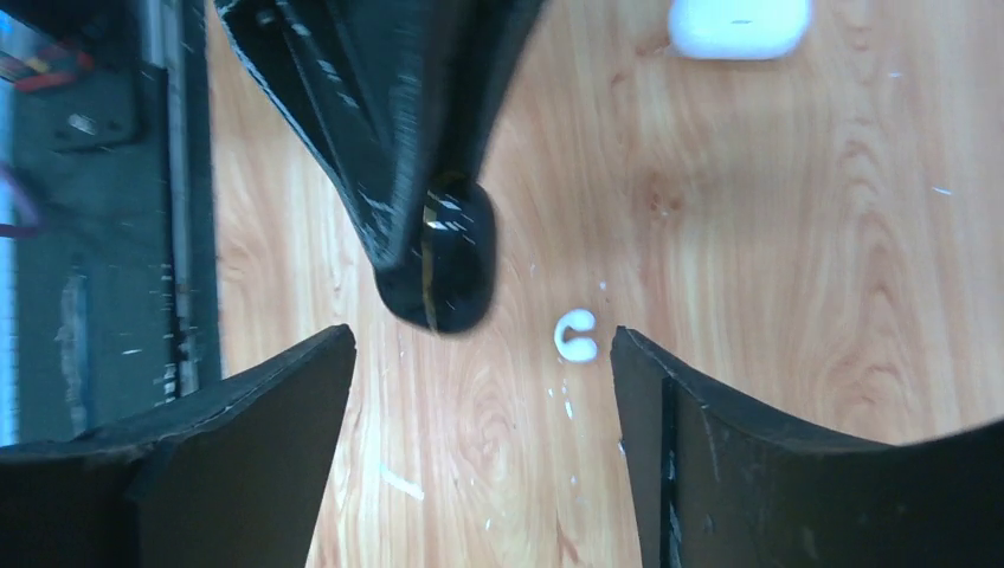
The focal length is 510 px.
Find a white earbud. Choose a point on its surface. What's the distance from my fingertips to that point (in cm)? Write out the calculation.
Where the fingertips would meet: pixel (476, 342), depth ≈ 14.9 cm
White earbud: pixel (580, 349), depth ≈ 27.0 cm
Forward = object depth − fingertip depth = 27.0 − 14.9 = 12.1 cm
Right of the fingertips ≈ 5.0 cm
Down from the fingertips ≈ 1.8 cm
Straight-line distance = √(forward² + right² + down²) = √(12.1² + 5.0² + 1.8²) = 13.2 cm
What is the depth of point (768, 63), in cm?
27.2
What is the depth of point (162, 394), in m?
0.325
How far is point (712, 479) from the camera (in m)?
0.076
